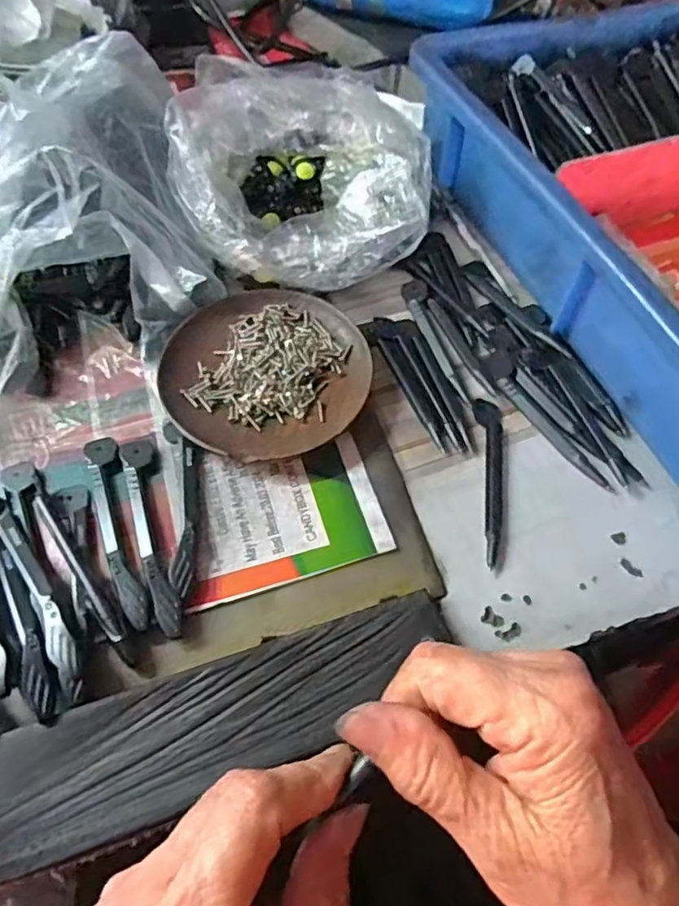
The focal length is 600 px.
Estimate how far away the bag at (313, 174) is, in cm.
37.8
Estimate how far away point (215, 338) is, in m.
0.334
